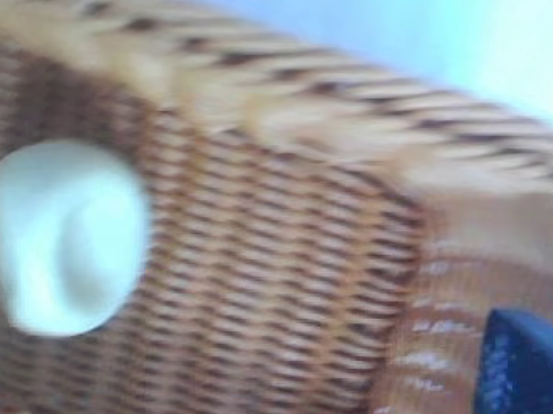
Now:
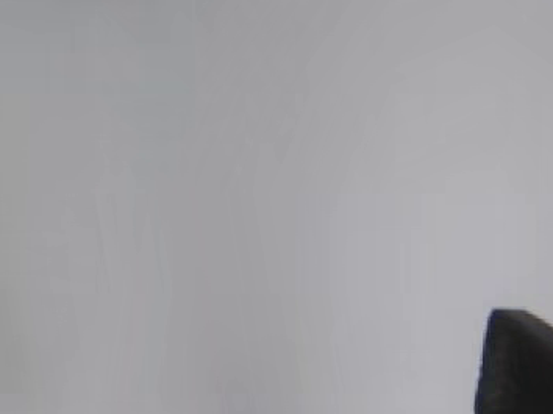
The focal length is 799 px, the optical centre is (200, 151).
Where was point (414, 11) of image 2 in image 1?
out of view
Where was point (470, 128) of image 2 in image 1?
out of view
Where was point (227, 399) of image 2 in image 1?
out of view
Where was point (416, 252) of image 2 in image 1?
out of view
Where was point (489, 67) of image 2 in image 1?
out of view
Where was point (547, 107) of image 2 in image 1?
out of view
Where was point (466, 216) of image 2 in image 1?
out of view
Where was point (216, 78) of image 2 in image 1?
out of view
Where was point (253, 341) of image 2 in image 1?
out of view
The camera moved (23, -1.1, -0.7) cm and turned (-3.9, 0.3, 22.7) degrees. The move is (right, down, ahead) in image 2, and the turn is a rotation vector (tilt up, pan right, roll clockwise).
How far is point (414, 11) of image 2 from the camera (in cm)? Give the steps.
Same point in image 1: out of view, so can't triangulate
Depth ≈ 27.5 cm
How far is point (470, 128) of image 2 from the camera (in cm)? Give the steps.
Same point in image 1: out of view, so can't triangulate
Depth ≈ 28.3 cm
